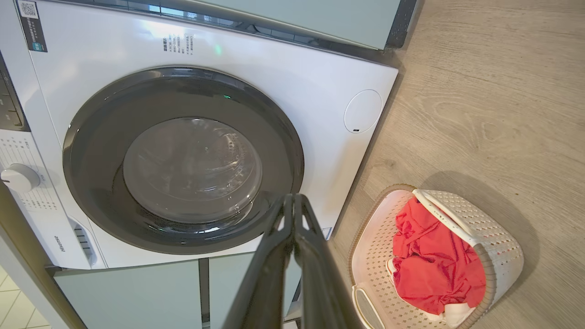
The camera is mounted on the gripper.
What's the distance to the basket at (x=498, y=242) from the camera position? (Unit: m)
0.309m
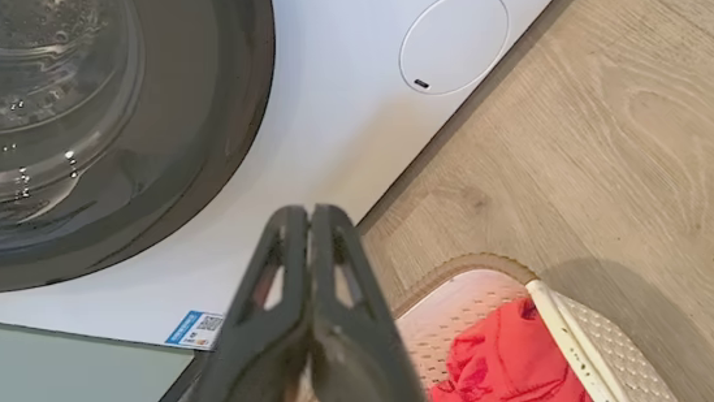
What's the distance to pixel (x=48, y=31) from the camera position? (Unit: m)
0.484m
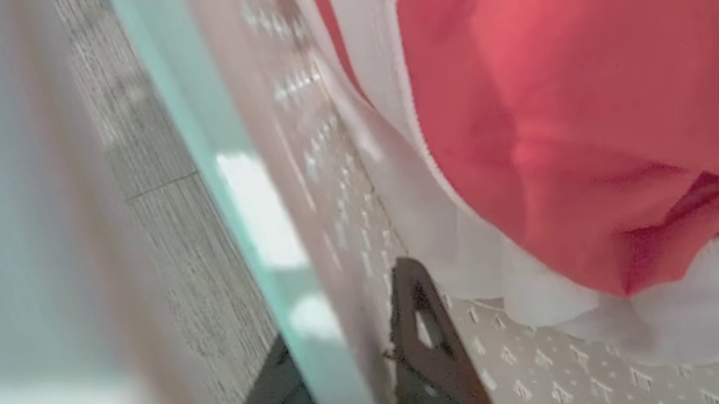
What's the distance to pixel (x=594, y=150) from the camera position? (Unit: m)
0.117m
